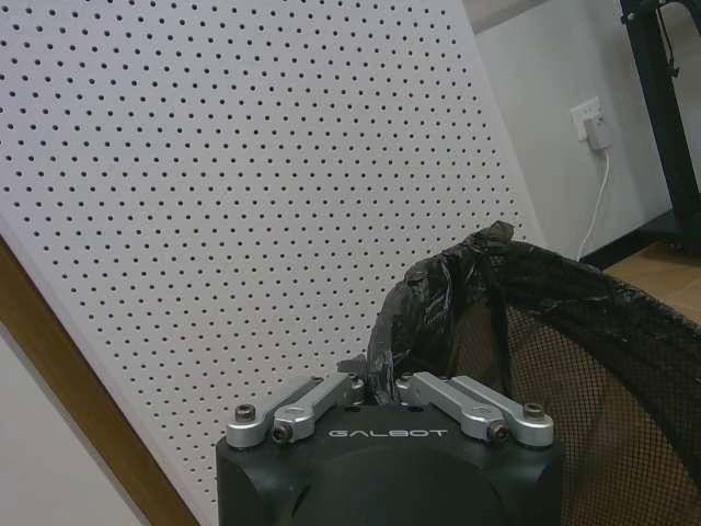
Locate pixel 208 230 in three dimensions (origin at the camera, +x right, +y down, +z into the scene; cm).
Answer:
(-15.0, -4.2, 45.2)

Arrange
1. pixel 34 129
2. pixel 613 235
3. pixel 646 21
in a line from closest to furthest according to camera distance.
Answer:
pixel 34 129 → pixel 646 21 → pixel 613 235

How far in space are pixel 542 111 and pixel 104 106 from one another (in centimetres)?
98.9

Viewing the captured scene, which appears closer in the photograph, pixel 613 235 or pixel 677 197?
pixel 677 197

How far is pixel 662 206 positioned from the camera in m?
1.171

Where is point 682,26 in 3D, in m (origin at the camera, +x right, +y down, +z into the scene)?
(0.837, -0.617, 1.084)

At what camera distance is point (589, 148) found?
3.605 feet

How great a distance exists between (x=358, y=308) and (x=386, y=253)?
0.070 m

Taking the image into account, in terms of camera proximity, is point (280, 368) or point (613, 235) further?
point (613, 235)

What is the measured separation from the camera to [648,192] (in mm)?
1157

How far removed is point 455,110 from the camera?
481 mm

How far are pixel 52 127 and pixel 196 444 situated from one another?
362 millimetres

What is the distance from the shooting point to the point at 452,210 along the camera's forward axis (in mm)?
501

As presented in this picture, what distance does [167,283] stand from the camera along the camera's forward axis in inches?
17.83

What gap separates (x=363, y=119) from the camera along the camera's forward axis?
0.462 m

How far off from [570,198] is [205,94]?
0.995 meters

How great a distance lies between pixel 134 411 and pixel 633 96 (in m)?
1.296

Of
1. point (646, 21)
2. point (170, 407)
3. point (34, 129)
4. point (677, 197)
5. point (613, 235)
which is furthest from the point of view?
point (613, 235)

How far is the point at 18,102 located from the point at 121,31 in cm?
11.6

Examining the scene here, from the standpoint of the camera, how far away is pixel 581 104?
1073 millimetres

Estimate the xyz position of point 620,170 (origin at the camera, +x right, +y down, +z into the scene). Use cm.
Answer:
(70.9, -26.5, 112.9)

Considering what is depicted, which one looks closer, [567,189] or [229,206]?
[229,206]

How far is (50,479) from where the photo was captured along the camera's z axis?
0.505m
